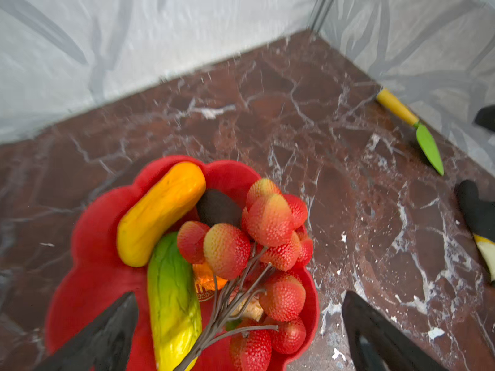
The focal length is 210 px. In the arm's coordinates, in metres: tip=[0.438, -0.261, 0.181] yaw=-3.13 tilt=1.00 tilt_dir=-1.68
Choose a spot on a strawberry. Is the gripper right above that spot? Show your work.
Strawberry: pixel (227, 249)
Where the gripper would land: (217, 309)
Gap right in the image ≈ 0.002 m
Gap up in the image ≈ 0.037 m
Image right, in the arm's axes = (cos(yaw), sin(yaw)) = (cos(-3.13), sin(-3.13)) = (-1.000, -0.012)
Image up, in the arm's axes = (-sin(yaw), cos(yaw)) = (0.012, -1.000)
Move = gap right · image right + gap up · image up = 0.002 · (-1.000, -0.012) + 0.037 · (0.012, -1.000) = (-0.002, -0.037) m
Goal = tip + move = (0.438, -0.261) + (-0.002, -0.037) = (0.436, -0.298) m
Distance to move = √((-0.002)² + (-0.037)²) = 0.037 m
Lined up (within 0.02 m)? 0.037 ≥ 0.02, so no
